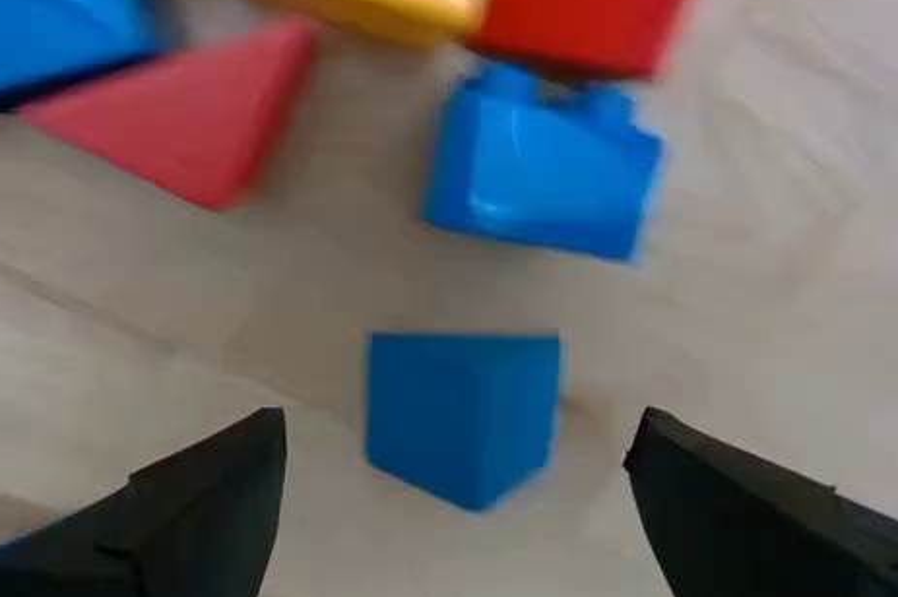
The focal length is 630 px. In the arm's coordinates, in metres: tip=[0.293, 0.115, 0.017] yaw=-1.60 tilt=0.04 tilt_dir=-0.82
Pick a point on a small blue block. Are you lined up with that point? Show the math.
Small blue block: at (460, 415)
Spot straight below the gripper: (455, 388)
Offset right in the picture ~ 0.001 m
Offset up in the picture ~ -0.006 m
Picture right, in the arm's axes = (cos(yaw), sin(yaw)) = (cos(-1.60), sin(-1.60)) = (-0.029, -1.000)
Picture up, in the arm's axes = (-sin(yaw), cos(yaw)) = (1.000, -0.029)
Move = offset right * picture right + offset up * picture up = 0.001 * (-0.029, -1.000) + (-0.006) * (1.000, -0.029) = (-0.006, -0.001) m
Target = tip + move = (0.293, 0.115) + (-0.006, -0.001) = (0.287, 0.114) m
Length of the move = sqrt((-0.006)**2 + (-0.001)**2) = 0.006 m
Lined up (within 0.02 m)? 0.006 < 0.02, so yes
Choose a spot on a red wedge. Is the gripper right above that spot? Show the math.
Red wedge: at (181, 113)
Spot straight below the gripper: (455, 388)
Offset right in the picture ~ -0.045 m
Offset up in the picture ~ 0.052 m
Picture right, in the arm's axes = (cos(yaw), sin(yaw)) = (cos(-1.60), sin(-1.60)) = (-0.029, -1.000)
Picture up, in the arm's axes = (-sin(yaw), cos(yaw)) = (1.000, -0.029)
Move = offset right * picture right + offset up * picture up = -0.045 * (-0.029, -1.000) + 0.052 * (1.000, -0.029) = (0.053, 0.043) m
Target = tip + move = (0.293, 0.115) + (0.053, 0.043) = (0.346, 0.158) m
Length of the move = sqrt(0.053**2 + 0.043**2) = 0.068 m
Lined up (within 0.02 m)? 0.068 >= 0.02, so no
